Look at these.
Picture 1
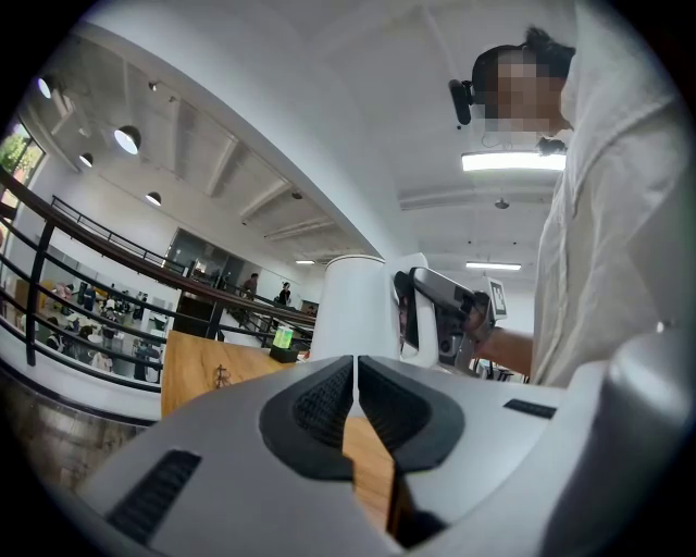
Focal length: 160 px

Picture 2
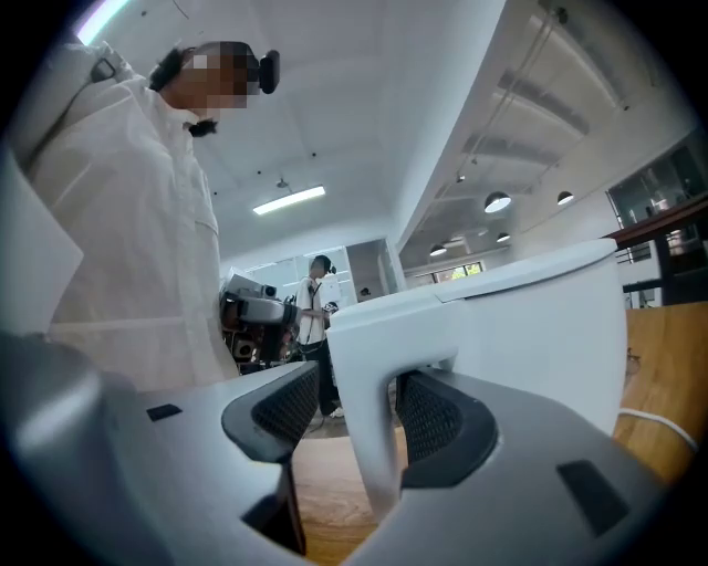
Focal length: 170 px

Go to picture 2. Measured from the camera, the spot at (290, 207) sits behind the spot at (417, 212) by 123 cm.
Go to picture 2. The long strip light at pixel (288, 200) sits 240 cm from the camera.
